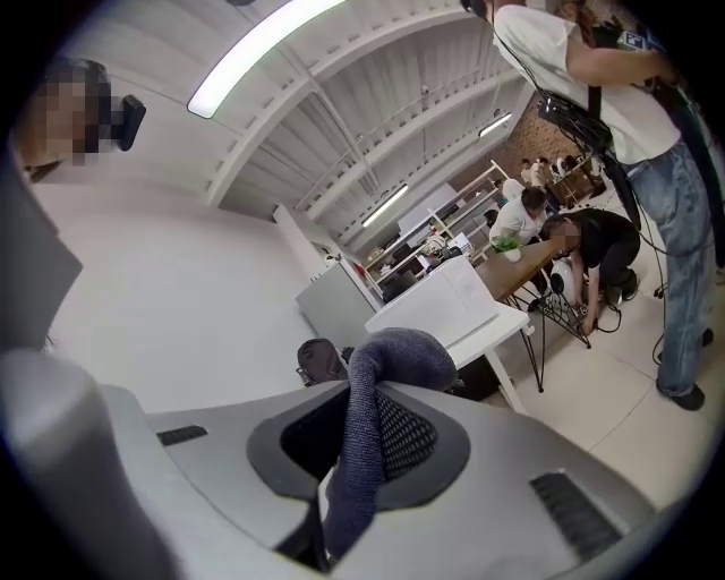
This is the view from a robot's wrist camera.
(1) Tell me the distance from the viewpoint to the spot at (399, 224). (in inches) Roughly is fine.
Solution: 153 inches
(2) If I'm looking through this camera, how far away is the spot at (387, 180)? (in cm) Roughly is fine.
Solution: 307 centimetres
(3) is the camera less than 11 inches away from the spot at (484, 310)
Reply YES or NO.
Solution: NO
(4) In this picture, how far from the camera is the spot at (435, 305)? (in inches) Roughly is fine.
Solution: 22 inches
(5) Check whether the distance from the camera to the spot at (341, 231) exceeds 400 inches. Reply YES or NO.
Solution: NO
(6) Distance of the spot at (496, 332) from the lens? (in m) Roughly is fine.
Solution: 0.42 metres
